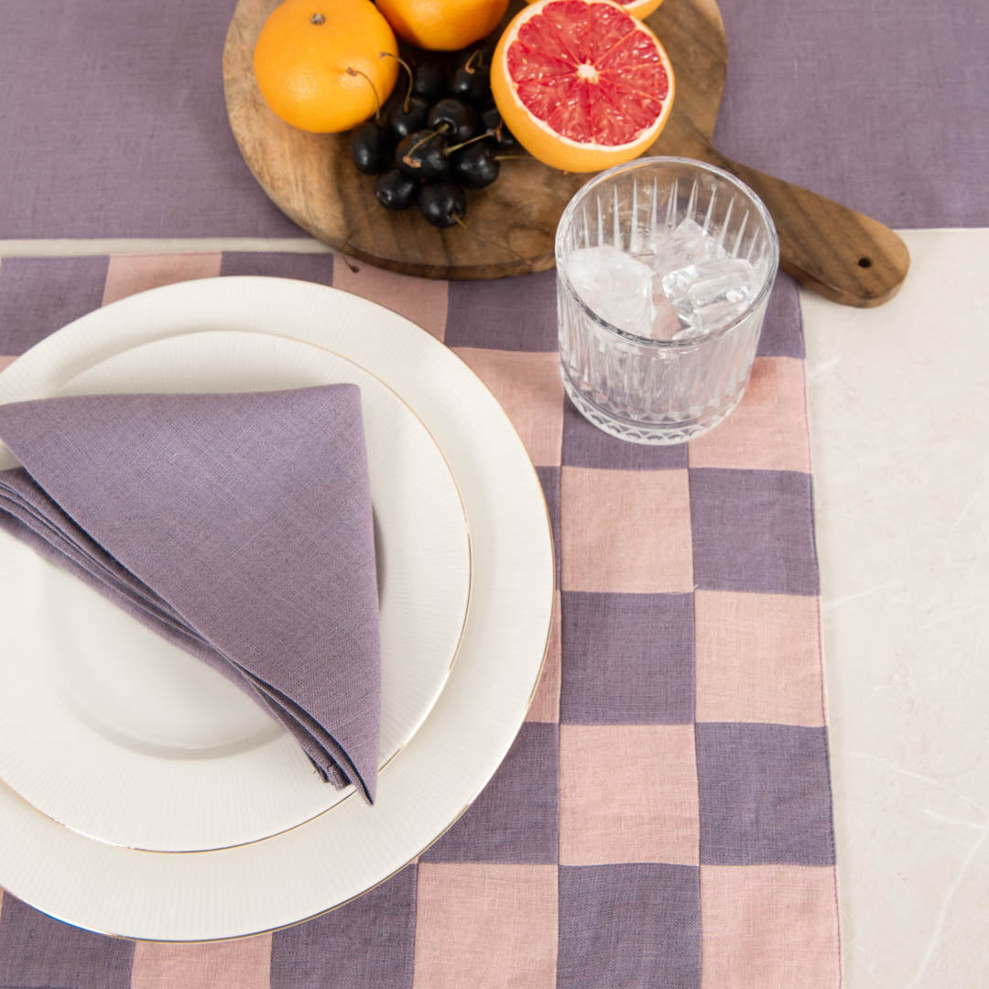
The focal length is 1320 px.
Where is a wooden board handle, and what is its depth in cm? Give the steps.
Location: (828, 240)
Edge pixels: (705, 156), (895, 292)
Size in pixels = √((895 − 705)² + (292 − 156)²) = 234 px
Physical size ≈ 10.0 cm
Depth = focal length × physical size ÷ size in pixels = 1320 × 10.0 ÷ 234 = 56.4 cm
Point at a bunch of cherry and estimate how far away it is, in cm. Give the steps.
Location: (435, 140)
Edge pixels: (387, 208), (489, 48)
Size in pixels = √((489 − 387)² + (208 − 48)²) = 190 px
Physical size ≈ 8.0 cm
Depth = focal length × physical size ÷ size in pixels = 1320 × 8.0 ÷ 190 = 55.6 cm
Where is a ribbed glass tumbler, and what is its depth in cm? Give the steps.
Location: (660, 296)
Edge pixels: (643, 442), (679, 159)
Size in pixels = √((679 − 643)² + (442 − 159)²) = 285 px
Physical size ≈ 11.3 cm
Depth = focal length × physical size ÷ size in pixels = 1320 × 11.3 ÷ 285 = 52.3 cm
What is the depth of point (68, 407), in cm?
48.3
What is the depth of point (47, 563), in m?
0.498
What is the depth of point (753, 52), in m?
0.613
